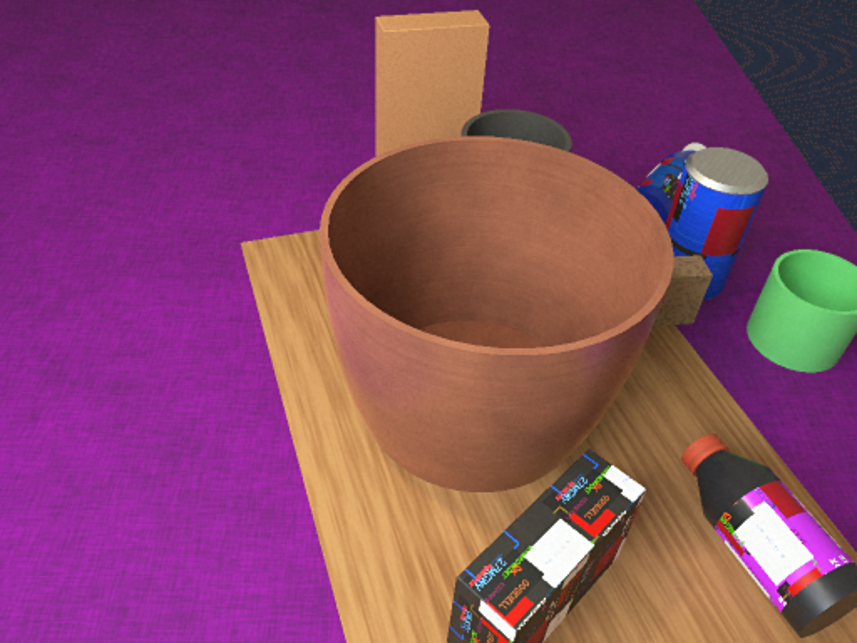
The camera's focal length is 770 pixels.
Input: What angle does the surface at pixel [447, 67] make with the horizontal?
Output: 90 deg
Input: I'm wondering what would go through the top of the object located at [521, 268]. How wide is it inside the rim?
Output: 20.7 cm
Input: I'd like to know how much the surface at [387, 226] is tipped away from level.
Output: 85 deg
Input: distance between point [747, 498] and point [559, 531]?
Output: 13.9 cm
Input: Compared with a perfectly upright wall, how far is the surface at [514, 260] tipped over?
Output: 10 deg
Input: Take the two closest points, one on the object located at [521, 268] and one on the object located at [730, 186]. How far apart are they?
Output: 11.5 cm
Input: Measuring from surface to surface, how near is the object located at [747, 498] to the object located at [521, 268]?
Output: 6.0 cm
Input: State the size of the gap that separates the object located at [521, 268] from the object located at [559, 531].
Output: 1.5 cm
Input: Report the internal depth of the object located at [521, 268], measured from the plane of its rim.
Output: 15.8 cm
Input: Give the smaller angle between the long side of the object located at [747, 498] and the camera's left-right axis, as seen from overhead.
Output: 66 deg
